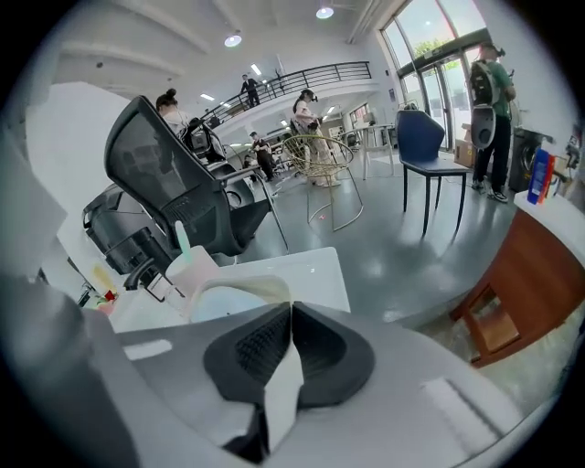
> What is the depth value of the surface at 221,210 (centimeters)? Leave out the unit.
44.5
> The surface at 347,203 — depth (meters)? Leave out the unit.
1.403
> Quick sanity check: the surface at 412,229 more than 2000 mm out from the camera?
nope
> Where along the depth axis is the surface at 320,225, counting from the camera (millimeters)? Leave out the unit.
1223
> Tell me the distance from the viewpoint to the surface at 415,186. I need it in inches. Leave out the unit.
50.9
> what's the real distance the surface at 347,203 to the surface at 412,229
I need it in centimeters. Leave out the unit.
72.0
